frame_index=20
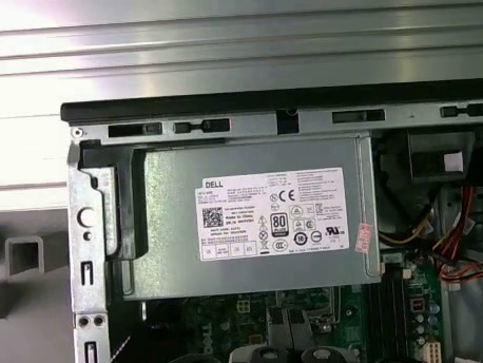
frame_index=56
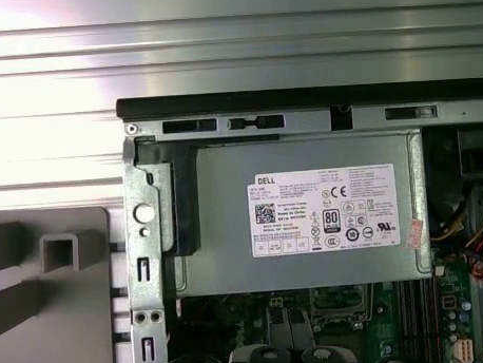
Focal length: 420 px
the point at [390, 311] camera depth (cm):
35.4
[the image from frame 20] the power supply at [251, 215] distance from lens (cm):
21.8
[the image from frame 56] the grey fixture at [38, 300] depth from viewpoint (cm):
37.5
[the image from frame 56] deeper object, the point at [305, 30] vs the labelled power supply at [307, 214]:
point at [305, 30]
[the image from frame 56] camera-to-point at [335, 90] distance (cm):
20.7
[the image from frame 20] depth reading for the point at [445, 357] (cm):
35.5
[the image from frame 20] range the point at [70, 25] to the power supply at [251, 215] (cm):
28.3
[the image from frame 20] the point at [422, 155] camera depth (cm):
21.8
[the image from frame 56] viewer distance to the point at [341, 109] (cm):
20.8
